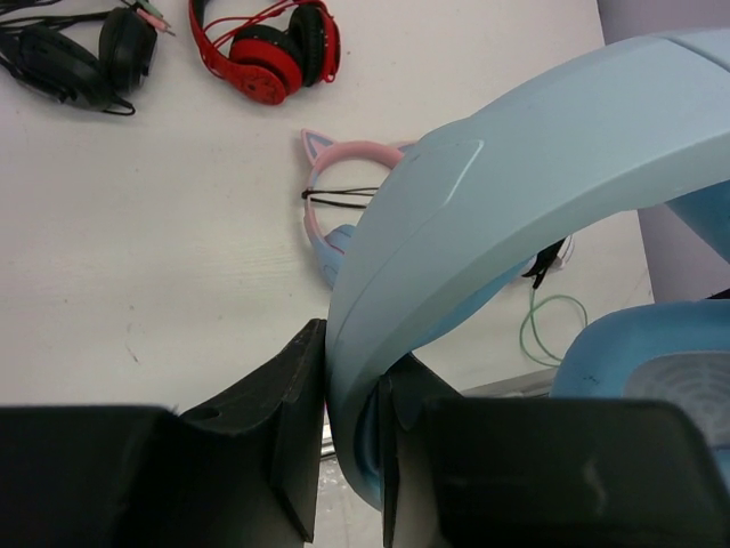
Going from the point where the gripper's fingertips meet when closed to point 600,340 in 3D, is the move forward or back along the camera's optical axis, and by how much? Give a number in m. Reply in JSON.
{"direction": "forward", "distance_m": 0.040}

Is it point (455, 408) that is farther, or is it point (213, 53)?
point (213, 53)

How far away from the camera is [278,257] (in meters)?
0.546

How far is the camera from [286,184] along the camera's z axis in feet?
1.840

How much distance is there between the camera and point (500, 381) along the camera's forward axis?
64.9 cm

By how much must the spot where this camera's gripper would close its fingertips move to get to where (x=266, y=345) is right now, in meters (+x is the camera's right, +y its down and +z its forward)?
(-0.115, 0.061, 0.378)

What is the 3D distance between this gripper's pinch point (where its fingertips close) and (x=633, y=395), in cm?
11.8

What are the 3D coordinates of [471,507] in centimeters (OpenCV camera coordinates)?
(0.7, 1.5, 2.9)

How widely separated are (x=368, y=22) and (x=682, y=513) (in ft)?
2.363

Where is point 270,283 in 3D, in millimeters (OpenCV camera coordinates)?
(-117, 4, 538)

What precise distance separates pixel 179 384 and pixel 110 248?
16.5 centimetres

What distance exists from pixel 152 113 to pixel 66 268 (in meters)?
0.198

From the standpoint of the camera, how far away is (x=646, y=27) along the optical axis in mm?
811

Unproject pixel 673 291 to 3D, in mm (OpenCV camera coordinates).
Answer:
(566, 22, 817)

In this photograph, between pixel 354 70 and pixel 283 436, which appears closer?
pixel 283 436

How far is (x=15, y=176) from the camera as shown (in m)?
0.451

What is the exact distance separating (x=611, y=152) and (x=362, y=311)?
0.179ft

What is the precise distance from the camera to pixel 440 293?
82mm

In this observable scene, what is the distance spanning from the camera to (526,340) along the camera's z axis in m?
0.677

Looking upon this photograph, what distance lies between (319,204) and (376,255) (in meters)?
0.489

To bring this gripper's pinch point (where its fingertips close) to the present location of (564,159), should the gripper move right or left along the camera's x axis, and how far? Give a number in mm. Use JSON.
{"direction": "right", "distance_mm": 39}

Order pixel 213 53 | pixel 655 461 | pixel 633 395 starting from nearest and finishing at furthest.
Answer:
pixel 655 461 < pixel 633 395 < pixel 213 53

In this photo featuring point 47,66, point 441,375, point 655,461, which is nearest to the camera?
point 655,461

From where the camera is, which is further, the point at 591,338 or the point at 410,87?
the point at 410,87

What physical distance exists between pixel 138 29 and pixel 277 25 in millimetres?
169

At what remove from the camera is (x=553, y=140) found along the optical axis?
77mm

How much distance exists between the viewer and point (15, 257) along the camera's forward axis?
0.442 meters
